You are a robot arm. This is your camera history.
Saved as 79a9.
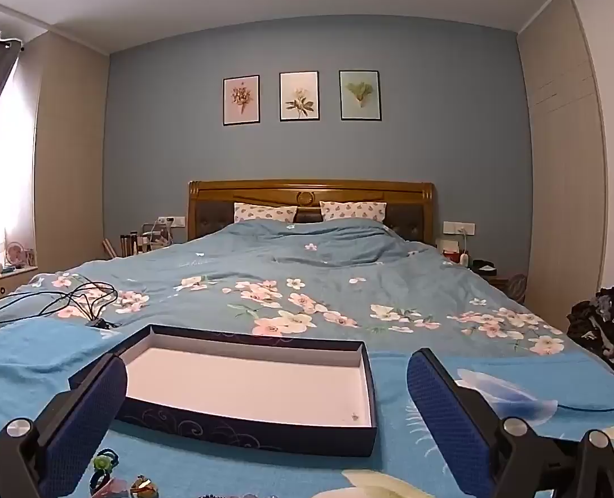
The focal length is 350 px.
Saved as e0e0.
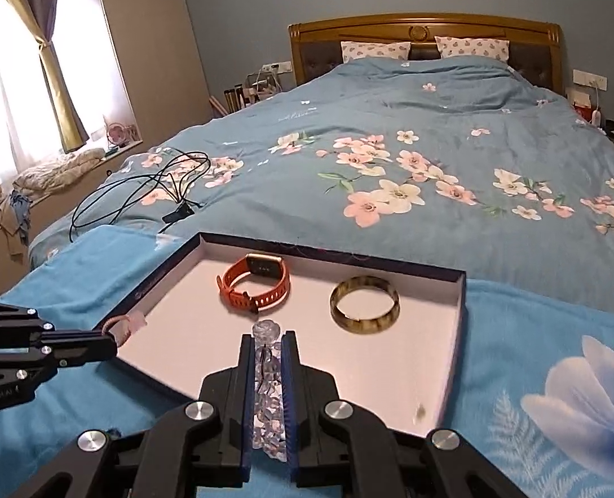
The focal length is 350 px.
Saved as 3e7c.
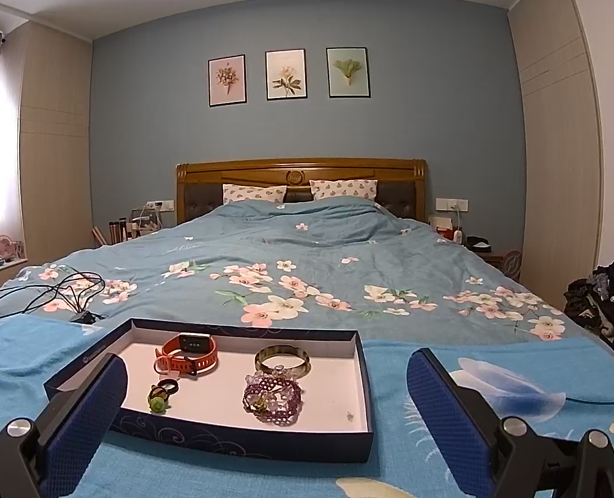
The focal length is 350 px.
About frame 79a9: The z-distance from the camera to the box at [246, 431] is 0.8 ft.
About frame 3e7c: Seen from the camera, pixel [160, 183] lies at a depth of 8.4 ft.
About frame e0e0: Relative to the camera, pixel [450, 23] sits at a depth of 5.3 ft.
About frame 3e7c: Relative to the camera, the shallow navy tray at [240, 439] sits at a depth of 0.7 ft.
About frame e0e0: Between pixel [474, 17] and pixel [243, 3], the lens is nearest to pixel [474, 17].
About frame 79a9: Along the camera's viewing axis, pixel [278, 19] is 7.7 ft out.
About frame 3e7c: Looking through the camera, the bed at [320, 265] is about 3.7 ft away.
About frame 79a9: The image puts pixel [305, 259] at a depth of 5.1 ft.
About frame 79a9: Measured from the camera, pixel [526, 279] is 7.6 ft away.
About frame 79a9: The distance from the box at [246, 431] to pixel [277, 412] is 0.2 ft.
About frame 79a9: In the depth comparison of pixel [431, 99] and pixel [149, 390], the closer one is pixel [149, 390].
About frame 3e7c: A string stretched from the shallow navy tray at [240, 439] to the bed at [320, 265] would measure 3.0 ft.
